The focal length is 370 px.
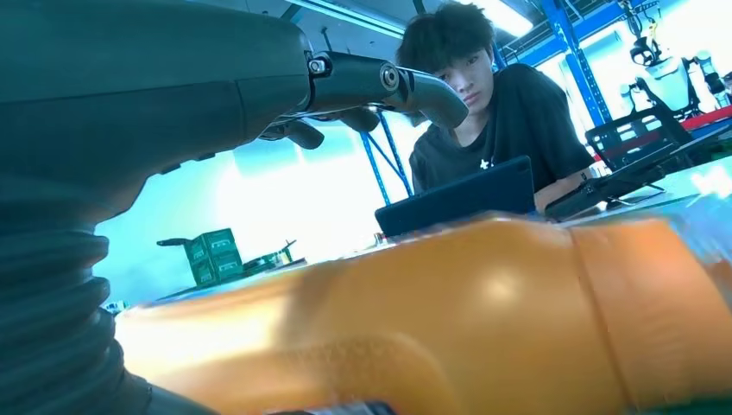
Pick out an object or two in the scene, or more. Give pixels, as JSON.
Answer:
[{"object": "orange bottle", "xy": [450, 321]}]

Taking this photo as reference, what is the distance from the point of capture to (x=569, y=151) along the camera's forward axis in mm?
894
